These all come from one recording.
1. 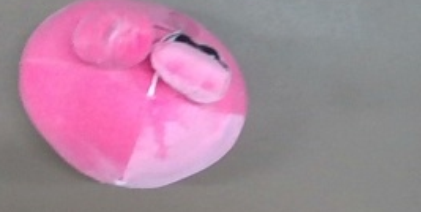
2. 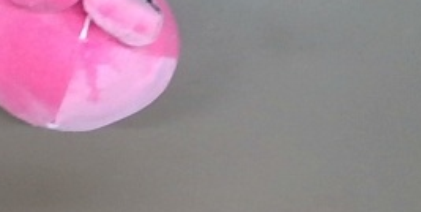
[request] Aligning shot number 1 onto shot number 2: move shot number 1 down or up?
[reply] Up.
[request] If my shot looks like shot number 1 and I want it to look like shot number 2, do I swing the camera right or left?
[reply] Right.
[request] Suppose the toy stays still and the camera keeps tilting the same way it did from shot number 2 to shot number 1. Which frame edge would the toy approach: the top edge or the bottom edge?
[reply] The bottom edge.
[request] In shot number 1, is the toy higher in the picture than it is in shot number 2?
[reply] No.
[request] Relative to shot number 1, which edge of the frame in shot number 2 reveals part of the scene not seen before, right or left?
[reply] Right.
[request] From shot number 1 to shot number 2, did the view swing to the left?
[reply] No.
